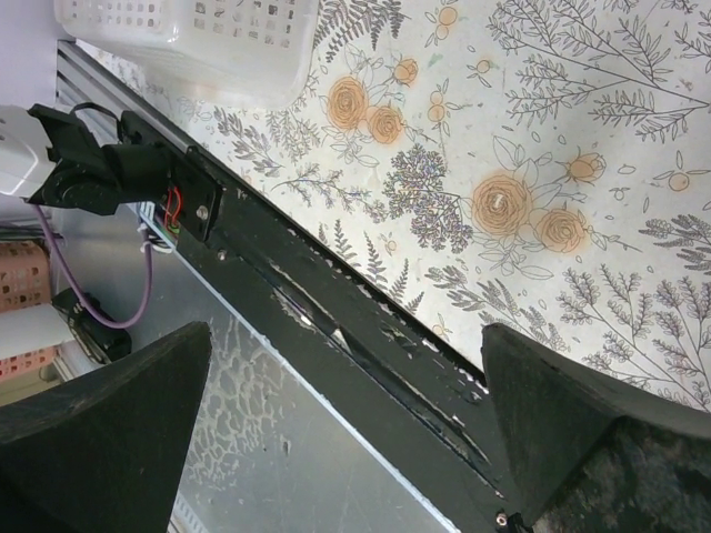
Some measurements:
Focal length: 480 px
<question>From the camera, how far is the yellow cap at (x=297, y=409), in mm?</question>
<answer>No yellow cap in view</answer>
<question>Work out how far pixel (x=491, y=460) is from the camera's viewpoint. (Unit: mm)</question>
<answer>352 mm</answer>
<question>At which pixel can you see any basket, and how far away, in mm?</question>
<answer>(x=193, y=33), 338 mm</answer>
<question>Determine the distance from pixel (x=326, y=30) to pixel (x=397, y=285). (Unit: mm)</question>
<answer>208 mm</answer>
